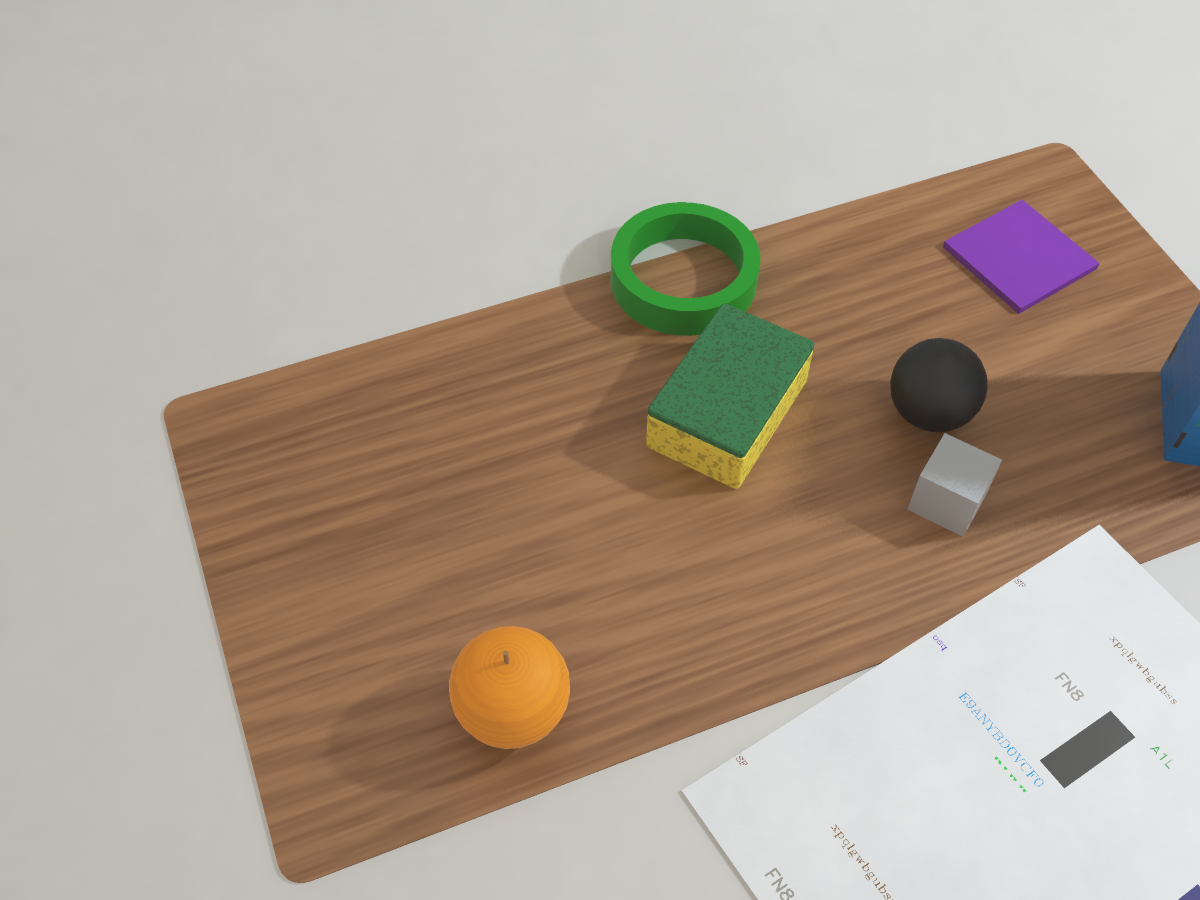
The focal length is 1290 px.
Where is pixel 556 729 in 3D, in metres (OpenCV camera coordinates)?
(-0.023, 0.147, 0.677)

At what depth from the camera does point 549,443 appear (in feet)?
2.57

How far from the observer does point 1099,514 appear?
0.76m

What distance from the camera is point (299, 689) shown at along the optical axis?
0.69m

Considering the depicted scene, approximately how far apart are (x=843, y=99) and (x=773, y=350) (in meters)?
0.29

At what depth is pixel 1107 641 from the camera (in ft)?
2.32

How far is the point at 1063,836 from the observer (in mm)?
645

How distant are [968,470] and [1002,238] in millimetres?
224

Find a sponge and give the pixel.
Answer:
[729,395]

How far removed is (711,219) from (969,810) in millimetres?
412

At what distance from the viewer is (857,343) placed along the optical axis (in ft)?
2.73

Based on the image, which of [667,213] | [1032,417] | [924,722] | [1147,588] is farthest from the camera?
[667,213]

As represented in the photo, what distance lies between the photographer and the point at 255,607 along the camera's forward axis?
71.7 cm

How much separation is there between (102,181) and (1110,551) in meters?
0.72

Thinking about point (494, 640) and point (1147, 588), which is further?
point (1147, 588)

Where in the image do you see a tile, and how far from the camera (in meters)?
[1020, 256], 0.868 meters

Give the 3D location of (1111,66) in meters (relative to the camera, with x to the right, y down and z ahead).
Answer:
(0.395, -0.296, 0.995)

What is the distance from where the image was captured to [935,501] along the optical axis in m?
0.74
